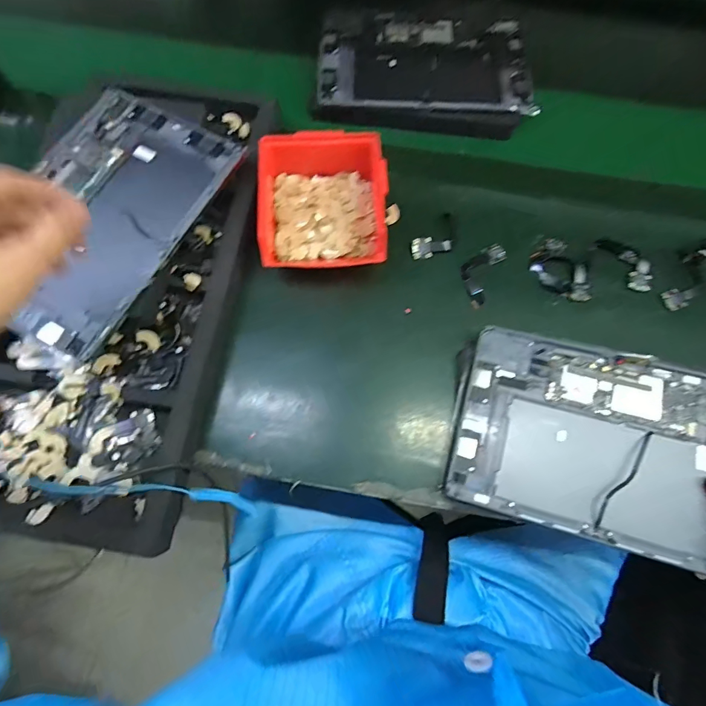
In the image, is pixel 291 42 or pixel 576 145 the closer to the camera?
pixel 576 145

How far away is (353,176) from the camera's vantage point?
1.528 ft

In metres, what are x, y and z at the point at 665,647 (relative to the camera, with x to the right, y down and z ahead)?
(0.519, 0.489, 0.690)

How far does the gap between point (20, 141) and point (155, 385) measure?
0.364 m

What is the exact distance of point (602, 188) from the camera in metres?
0.447

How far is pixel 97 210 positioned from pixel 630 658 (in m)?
1.025

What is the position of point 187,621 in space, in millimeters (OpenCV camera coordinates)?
(-376, 609, 942)

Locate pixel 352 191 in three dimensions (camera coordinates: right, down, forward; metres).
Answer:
(-0.001, -0.178, 0.458)

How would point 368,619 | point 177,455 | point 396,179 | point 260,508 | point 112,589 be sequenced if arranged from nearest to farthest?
point 177,455
point 368,619
point 396,179
point 260,508
point 112,589

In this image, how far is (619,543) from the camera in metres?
0.335

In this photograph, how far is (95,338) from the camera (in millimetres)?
362

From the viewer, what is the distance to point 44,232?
260 millimetres

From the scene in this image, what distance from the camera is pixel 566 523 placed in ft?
1.138

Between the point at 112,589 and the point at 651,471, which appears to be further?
the point at 112,589

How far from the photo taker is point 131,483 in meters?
0.360

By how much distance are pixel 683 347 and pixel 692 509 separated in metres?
0.391

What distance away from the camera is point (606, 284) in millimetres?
437

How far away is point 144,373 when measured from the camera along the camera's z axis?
0.397 meters

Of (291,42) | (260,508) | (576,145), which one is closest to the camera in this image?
(260,508)

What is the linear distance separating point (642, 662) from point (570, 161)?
2.731 ft

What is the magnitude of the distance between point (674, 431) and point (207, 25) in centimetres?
96.9

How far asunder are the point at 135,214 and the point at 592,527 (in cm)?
50.1
